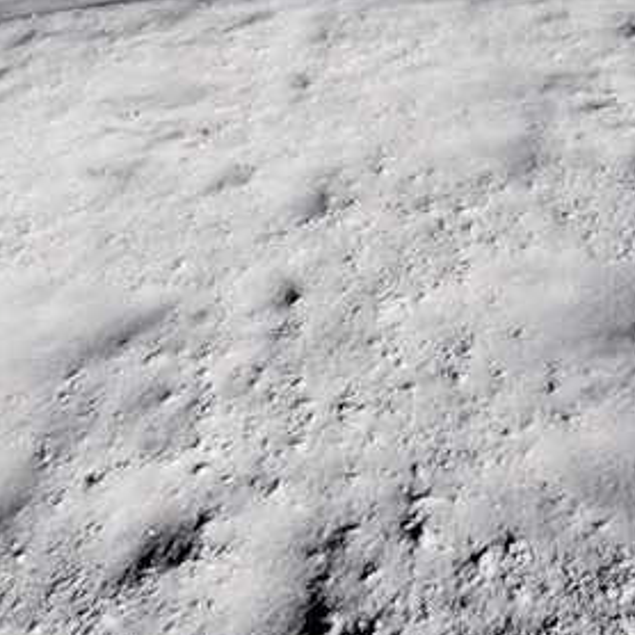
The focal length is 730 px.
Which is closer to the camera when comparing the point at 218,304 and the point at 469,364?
the point at 469,364

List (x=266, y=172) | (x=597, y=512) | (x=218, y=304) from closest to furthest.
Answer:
(x=597, y=512) → (x=218, y=304) → (x=266, y=172)

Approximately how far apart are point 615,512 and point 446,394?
1318 mm

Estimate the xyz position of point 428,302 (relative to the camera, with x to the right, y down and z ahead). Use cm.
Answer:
(86, -11, 576)

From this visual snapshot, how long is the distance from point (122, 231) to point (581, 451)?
448 cm

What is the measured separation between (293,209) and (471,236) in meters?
1.68

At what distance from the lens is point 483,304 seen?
224 inches

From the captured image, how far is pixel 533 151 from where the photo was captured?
294 inches

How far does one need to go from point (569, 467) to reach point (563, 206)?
2986 millimetres

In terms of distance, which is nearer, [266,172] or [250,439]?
[250,439]

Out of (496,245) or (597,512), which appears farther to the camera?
(496,245)

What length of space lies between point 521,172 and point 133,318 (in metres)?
3.95

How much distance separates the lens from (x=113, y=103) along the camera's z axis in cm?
879

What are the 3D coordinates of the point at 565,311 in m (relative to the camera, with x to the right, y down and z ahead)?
(1.85, -0.03, 5.57)

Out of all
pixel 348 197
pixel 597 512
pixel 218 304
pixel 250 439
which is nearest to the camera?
pixel 597 512

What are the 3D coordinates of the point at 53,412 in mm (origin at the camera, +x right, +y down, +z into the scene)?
(-1904, 688, 5167)

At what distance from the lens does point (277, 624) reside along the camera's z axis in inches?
151

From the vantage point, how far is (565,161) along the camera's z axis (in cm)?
728

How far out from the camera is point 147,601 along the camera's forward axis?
4.02 m

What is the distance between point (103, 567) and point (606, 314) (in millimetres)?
3924

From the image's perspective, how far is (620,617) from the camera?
12.1 ft

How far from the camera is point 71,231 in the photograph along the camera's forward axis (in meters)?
6.92

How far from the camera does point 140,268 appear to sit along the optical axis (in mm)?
6371
